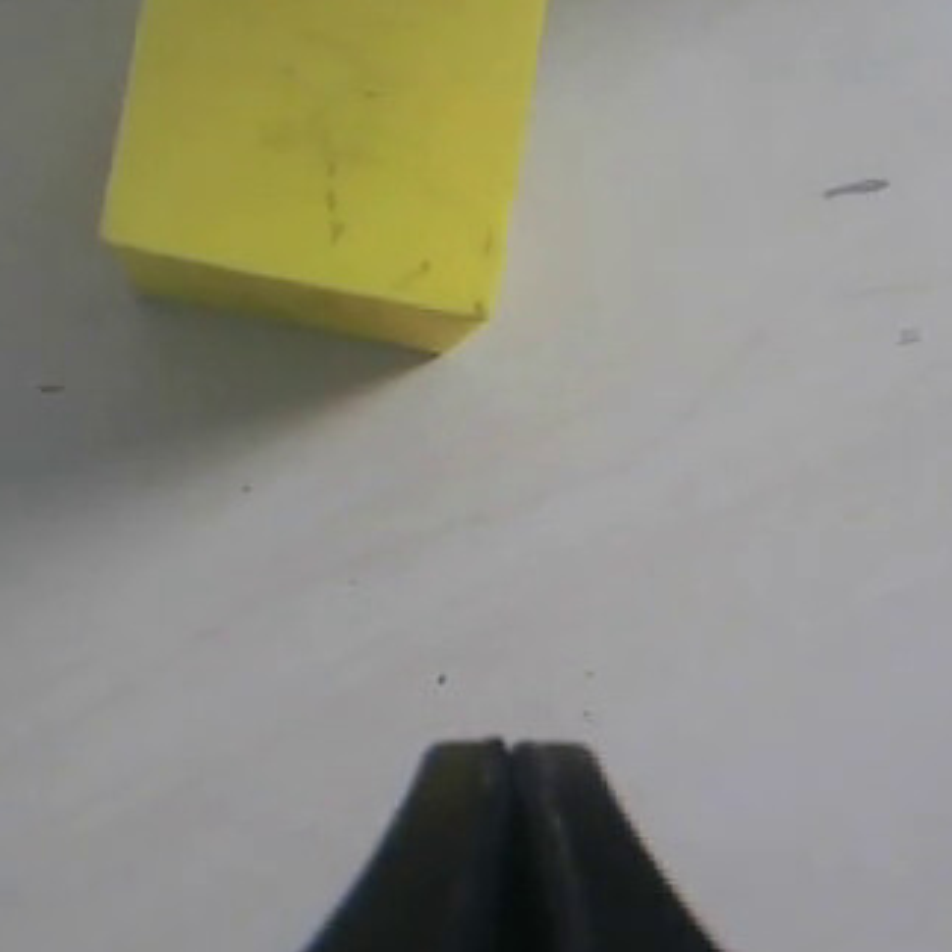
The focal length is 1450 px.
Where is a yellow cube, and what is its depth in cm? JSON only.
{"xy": [331, 45], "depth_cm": 22.5}
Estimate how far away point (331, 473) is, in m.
0.283
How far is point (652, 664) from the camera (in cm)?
29.1
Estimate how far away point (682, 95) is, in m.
0.295
